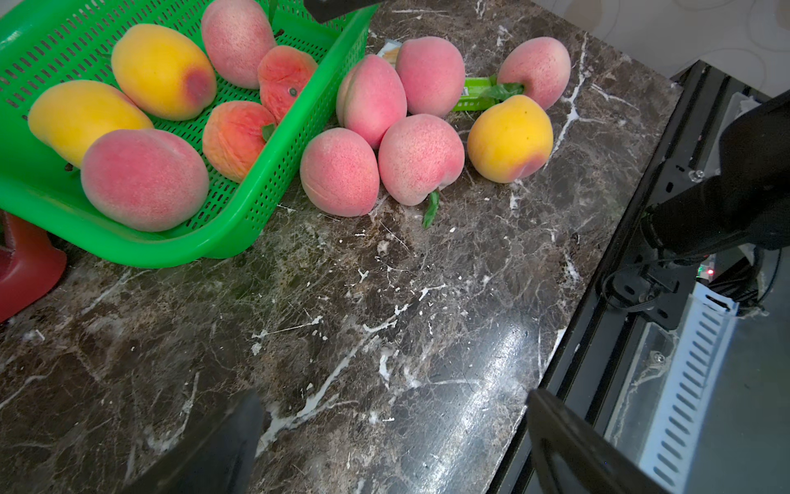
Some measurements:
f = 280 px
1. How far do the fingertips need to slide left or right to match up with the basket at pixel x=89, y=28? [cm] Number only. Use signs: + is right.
-29.2
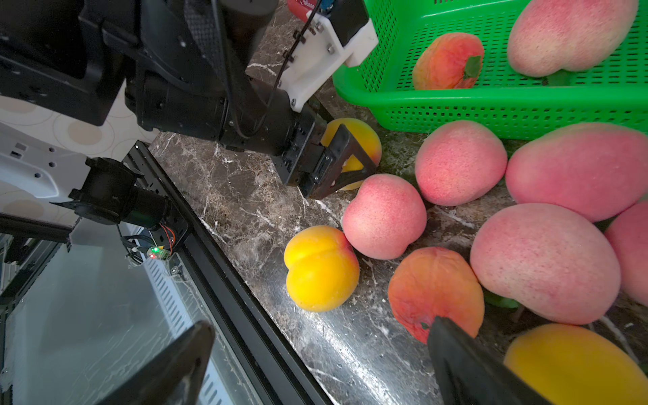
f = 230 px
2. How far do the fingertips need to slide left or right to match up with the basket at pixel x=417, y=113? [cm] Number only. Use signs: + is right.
10.0
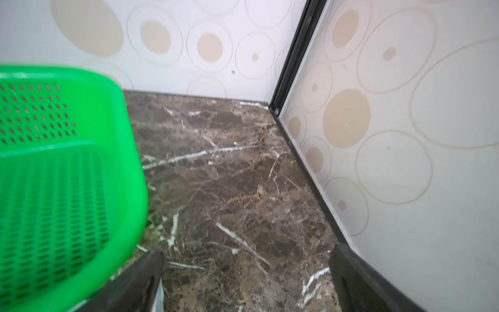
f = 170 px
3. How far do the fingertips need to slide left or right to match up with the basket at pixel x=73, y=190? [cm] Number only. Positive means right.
-22.1
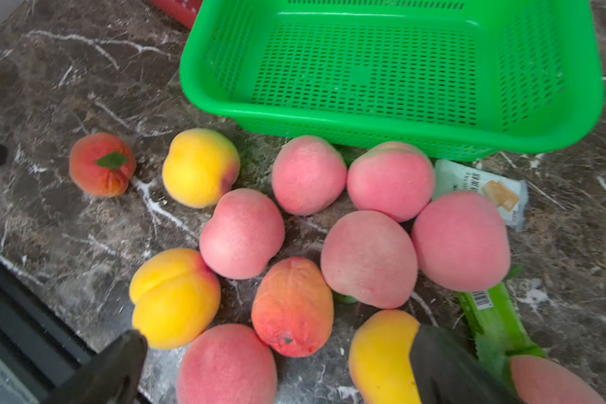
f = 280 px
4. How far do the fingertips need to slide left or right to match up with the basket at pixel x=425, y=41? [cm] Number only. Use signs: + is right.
18.9
